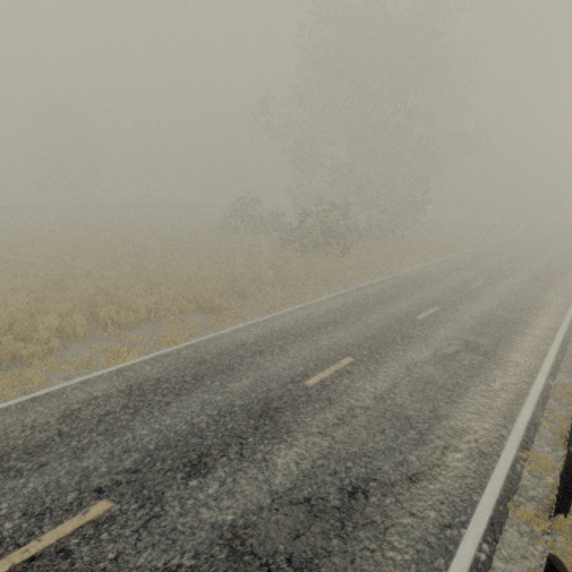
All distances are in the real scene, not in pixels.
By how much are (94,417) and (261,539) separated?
379 cm

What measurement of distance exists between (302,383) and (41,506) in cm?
578

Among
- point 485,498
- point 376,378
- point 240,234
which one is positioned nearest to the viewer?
point 485,498

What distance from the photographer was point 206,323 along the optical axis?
14700 mm

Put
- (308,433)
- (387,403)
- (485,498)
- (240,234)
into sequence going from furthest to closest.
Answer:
(240,234) > (387,403) > (308,433) > (485,498)

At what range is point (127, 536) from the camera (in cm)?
525

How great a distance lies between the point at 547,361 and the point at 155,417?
10478mm

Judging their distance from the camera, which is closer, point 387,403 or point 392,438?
point 392,438

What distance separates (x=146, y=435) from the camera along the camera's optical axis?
7.50 meters

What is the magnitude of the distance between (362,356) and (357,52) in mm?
29606

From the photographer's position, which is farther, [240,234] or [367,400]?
[240,234]

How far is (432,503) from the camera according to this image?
6.86 metres

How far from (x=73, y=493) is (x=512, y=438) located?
7307 mm

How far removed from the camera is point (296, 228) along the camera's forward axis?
30576 millimetres

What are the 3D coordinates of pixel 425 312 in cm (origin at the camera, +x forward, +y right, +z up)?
(1759, 449, -95)

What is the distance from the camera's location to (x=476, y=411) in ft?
33.0

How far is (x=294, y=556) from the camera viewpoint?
17.7 ft

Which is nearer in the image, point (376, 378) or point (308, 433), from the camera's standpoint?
point (308, 433)

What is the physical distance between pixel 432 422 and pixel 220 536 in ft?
16.5
